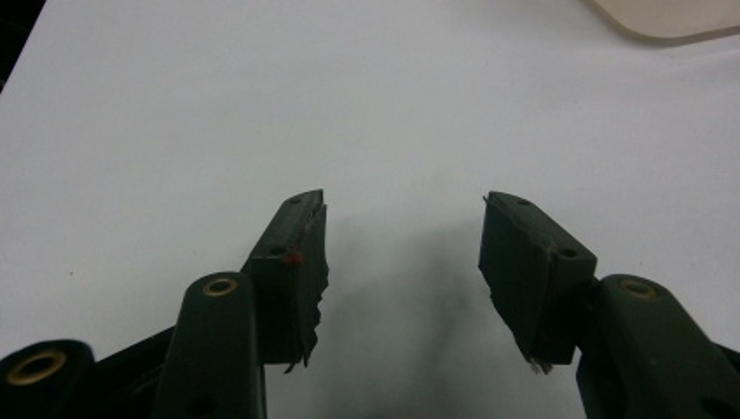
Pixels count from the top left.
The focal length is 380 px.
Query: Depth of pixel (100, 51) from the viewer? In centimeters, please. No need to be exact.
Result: 21
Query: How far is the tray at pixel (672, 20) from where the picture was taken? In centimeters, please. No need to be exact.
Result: 19
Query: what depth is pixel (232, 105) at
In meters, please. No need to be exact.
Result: 0.18
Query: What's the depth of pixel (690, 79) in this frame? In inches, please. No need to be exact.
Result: 6
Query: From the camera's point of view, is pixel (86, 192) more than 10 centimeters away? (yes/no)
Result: Yes
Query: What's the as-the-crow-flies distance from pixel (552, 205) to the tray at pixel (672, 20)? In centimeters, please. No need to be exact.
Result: 14
